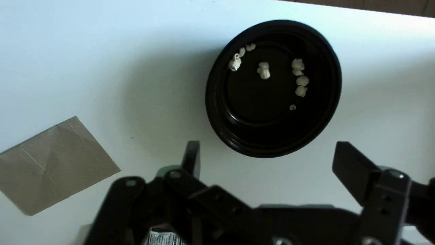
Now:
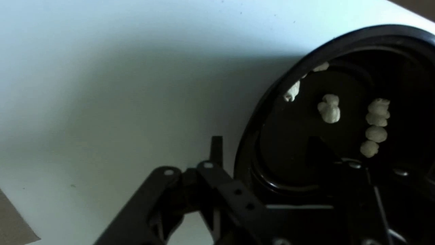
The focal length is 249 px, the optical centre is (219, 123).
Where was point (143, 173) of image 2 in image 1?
[167, 126]
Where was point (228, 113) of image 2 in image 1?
[205, 84]
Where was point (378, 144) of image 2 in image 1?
[306, 87]
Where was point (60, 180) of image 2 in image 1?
[125, 135]
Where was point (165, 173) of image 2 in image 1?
on the gripper
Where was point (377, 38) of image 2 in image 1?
[260, 29]
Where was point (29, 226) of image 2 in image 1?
[115, 163]
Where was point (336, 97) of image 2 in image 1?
[266, 63]
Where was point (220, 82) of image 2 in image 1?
[196, 67]
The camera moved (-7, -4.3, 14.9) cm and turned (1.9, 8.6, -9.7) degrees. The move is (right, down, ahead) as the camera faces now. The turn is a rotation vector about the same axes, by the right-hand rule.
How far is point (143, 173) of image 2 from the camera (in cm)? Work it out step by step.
Same point in image 1: (167, 126)
Lens distortion: small
Without the rotation = (167, 126) rotated by (-1.9, -8.6, 9.7) degrees = (126, 122)
Parallax in y = 122 - 173 = -51 px
Pixels from centre = 122 - 123 = -1 px
Depth = (focal length * move down - pixels from centre * move ahead) / parallax = (249 * (-4.3) - (-1) * 14.9) / (-51) = (-1070.7 - (-14.9)) / (-51) = -1055.8 / (-51) = 20.7 cm
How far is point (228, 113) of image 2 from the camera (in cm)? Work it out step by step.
Same point in image 1: (205, 84)
Lens distortion: small
Without the rotation = (205, 84) rotated by (-1.9, -8.6, 9.7) degrees = (173, 87)
Parallax in x = 173 - 228 = -55 px
Pixels from centre = 173 - 219 = -46 px
Depth = (focal length * move right - pixels from centre * move ahead) / parallax = (249 * (-7) - (-46) * 14.9) / (-55) = (-1743 - (-685.4)) / (-55) = -1057.6 / (-55) = 19.2 cm
